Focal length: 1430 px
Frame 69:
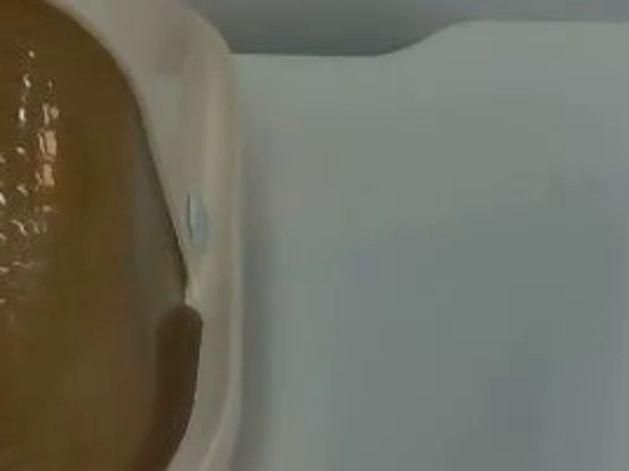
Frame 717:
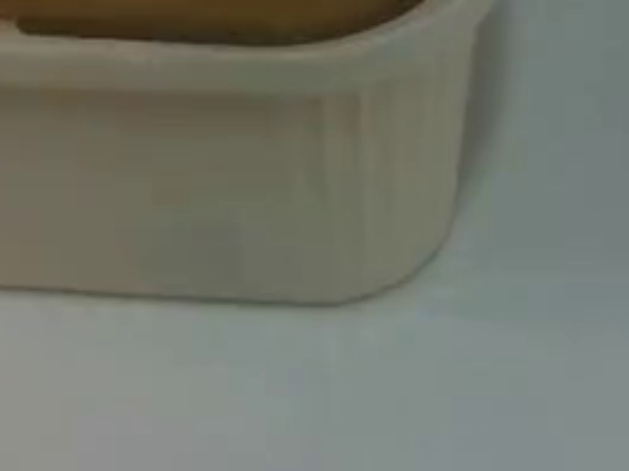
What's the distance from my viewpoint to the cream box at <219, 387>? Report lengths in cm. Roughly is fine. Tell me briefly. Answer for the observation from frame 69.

It's 43 centimeters away.

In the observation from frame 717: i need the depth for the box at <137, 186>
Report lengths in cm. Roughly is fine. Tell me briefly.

About 47 centimeters.

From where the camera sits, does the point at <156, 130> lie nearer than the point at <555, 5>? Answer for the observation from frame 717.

yes

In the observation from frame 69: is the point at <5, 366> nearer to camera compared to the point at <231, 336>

yes

